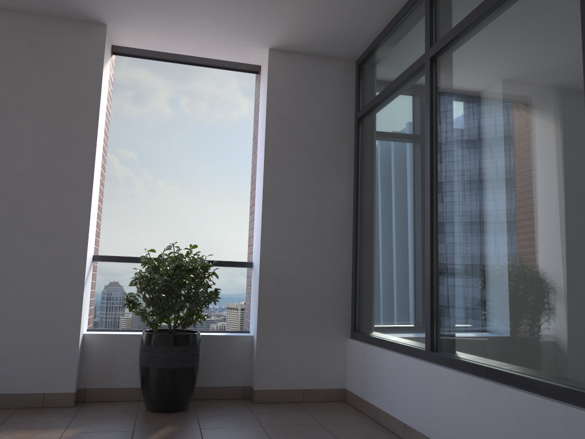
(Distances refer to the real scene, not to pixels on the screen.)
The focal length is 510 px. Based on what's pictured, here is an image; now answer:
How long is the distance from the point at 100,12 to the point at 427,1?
2.39 meters

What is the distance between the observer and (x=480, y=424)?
2.38 m

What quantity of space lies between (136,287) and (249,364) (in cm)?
112

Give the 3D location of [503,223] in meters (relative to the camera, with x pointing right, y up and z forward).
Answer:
(1.00, -0.02, 2.41)

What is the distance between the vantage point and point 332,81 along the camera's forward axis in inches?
174

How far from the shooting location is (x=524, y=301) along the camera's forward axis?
223cm

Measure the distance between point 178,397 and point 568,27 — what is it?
10.4 ft

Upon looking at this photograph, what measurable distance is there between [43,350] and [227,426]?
4.78ft

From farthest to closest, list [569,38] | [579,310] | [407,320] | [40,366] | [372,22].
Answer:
1. [372,22]
2. [40,366]
3. [407,320]
4. [569,38]
5. [579,310]

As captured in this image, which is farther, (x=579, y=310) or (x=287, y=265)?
(x=287, y=265)

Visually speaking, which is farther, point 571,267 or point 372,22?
point 372,22

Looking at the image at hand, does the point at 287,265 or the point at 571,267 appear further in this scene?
the point at 287,265

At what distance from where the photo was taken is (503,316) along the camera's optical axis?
2.36 m

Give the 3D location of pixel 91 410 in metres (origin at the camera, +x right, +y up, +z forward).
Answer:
(-1.40, -1.33, 3.54)

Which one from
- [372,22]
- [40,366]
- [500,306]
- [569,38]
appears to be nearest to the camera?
[569,38]

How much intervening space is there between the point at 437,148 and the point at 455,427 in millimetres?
1558

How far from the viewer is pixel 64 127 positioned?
383cm

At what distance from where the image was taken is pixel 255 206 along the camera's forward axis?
447 cm

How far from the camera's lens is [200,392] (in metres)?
3.98

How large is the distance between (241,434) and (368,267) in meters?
1.57

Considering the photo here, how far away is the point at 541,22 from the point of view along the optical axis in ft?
7.34

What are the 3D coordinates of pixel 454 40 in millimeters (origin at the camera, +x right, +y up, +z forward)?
(939, 1035, 2938)

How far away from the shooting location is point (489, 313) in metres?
2.46
